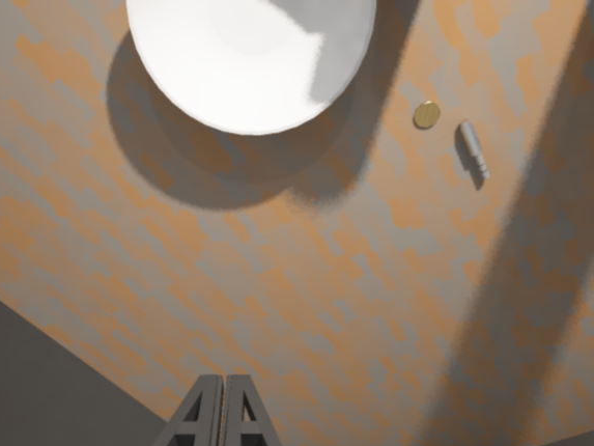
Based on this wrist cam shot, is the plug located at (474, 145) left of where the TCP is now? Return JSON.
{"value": false}
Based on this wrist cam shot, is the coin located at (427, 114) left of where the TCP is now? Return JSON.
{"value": false}
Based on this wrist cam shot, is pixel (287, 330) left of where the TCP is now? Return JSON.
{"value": false}
